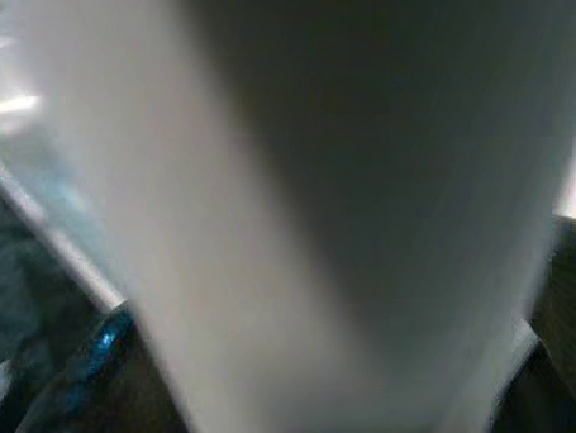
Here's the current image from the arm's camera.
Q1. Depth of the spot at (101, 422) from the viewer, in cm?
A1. It's 6.4 cm away.

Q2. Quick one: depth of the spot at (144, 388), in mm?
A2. Its depth is about 71 mm.

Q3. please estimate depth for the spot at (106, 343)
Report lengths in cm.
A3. Close to 6.9 cm.

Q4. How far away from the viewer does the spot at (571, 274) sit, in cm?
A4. Close to 7.1 cm.

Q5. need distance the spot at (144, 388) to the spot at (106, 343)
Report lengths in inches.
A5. About 0.3 in apart.

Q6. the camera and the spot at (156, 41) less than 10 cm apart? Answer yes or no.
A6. Yes.

